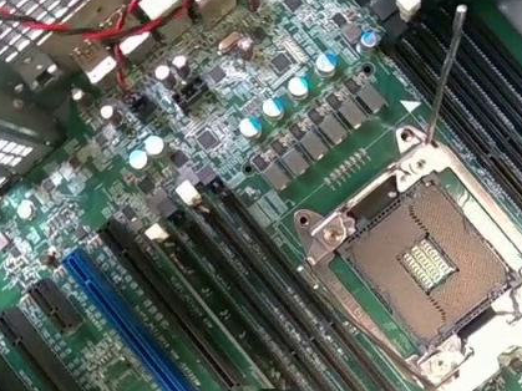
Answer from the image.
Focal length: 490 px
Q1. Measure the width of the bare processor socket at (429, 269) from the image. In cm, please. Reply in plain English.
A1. The true width of the bare processor socket at (429, 269) is 7.9 cm.

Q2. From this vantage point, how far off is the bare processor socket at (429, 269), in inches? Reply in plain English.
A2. The range from the camera to the bare processor socket at (429, 269) is 8.2 in.

